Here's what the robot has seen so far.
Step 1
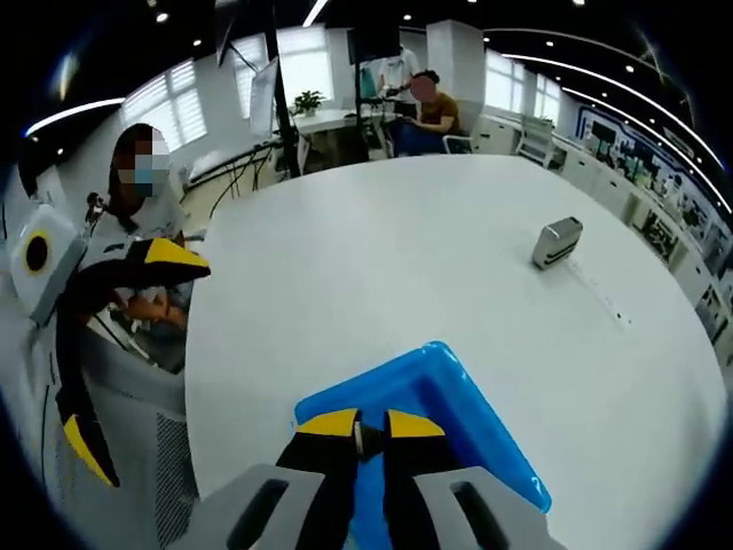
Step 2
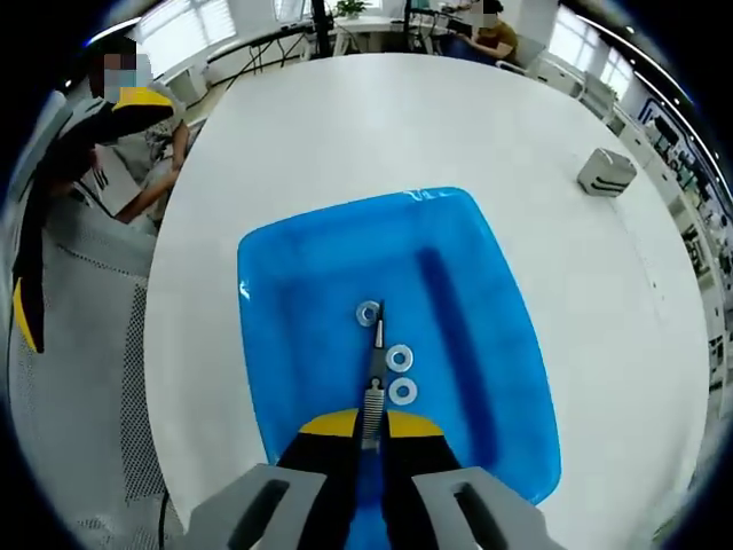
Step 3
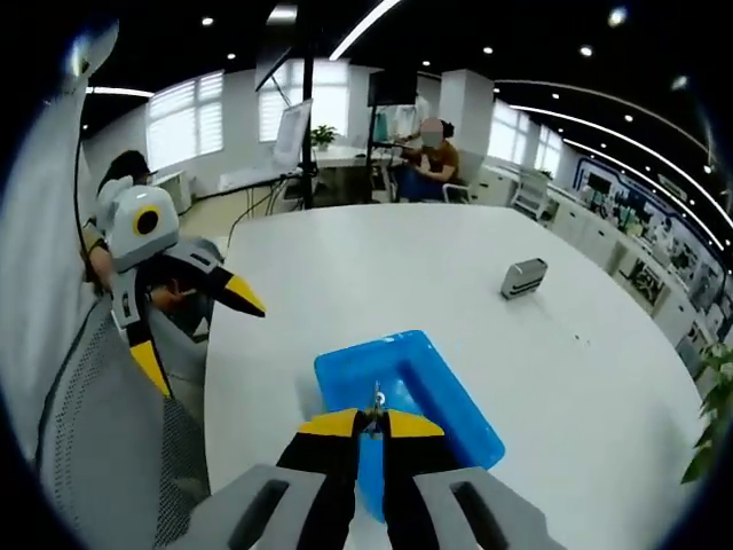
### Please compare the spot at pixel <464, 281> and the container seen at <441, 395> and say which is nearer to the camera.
The container seen at <441, 395>.

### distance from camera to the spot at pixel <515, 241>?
635 millimeters.

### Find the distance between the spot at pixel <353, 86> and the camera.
2734 millimeters.

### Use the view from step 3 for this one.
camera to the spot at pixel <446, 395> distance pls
220 millimeters.

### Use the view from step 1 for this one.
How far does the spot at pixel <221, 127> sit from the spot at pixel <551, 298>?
4028 millimeters.

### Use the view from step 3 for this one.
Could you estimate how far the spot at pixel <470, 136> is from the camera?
2902 millimeters.

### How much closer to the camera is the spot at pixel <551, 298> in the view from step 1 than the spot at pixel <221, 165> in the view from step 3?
2607 millimeters.

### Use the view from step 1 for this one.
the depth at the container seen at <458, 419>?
172 millimeters.

